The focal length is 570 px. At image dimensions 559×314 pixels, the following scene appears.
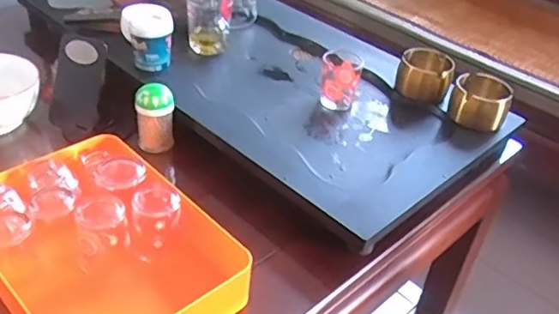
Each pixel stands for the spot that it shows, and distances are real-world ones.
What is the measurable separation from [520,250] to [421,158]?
806 millimetres

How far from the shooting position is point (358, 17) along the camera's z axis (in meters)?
1.524

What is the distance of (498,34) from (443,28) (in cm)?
13.4

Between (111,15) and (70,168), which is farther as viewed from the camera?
(111,15)

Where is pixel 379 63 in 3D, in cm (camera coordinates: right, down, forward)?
(15.7, -14.6, 89.7)

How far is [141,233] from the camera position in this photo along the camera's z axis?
592 millimetres

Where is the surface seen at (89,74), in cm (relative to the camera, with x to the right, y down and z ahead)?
(-23.8, -10.4, 71.7)

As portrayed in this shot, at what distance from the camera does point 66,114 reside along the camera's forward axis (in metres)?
0.735

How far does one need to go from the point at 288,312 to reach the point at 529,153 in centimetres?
93.0

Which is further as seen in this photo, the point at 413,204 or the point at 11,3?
the point at 11,3

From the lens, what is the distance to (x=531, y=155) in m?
1.343

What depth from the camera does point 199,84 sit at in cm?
81.0

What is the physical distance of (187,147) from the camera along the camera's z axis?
80.4cm

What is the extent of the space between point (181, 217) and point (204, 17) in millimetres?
396

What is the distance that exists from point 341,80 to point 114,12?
1.238 ft

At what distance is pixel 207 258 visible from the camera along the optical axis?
0.610 metres

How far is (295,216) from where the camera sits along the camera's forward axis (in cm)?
70.9

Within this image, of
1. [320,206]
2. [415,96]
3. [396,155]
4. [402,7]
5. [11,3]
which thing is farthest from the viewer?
[402,7]

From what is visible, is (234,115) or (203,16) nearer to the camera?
(234,115)

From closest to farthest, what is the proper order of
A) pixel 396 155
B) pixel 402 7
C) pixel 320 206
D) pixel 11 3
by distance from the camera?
pixel 320 206 < pixel 396 155 < pixel 11 3 < pixel 402 7

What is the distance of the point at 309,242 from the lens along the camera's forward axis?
692mm

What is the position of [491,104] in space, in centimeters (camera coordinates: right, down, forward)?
(27.6, -6.9, 74.5)

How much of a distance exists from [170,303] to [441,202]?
354 mm
